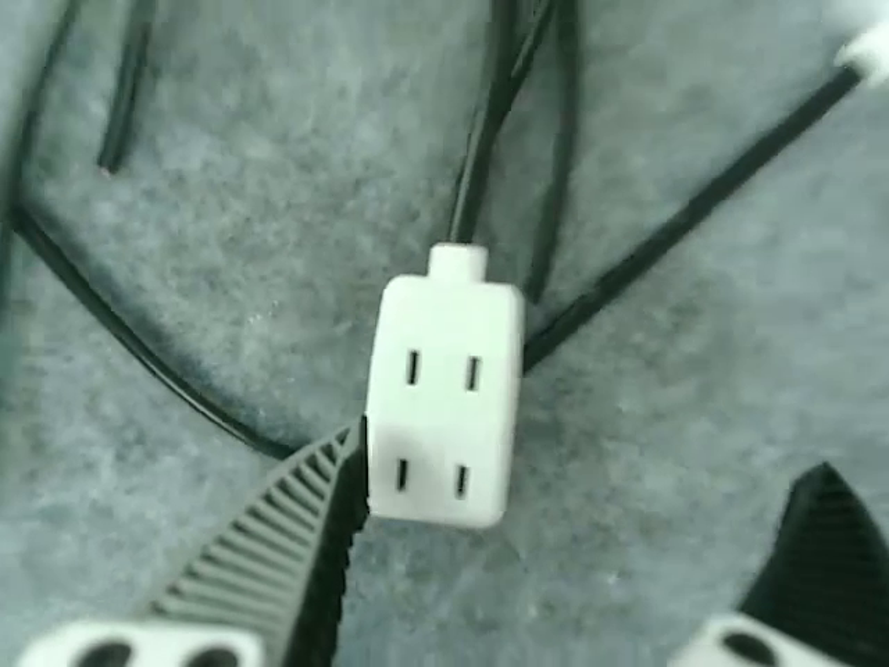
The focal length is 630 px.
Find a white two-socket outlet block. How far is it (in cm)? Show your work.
Location: (446, 361)
Opposite edges: (428, 521), (460, 245)
Apparent size = √((460 - 428)² + (521 - 245)²) = 278 px
Real size ≈ 5.4 cm
Distance from the camera = focal length × real size / apparent size = 630 × 5.4 / 278 = 12.2 cm
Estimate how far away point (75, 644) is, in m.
0.07
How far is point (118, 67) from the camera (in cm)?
12.1
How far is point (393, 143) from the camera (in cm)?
13.0
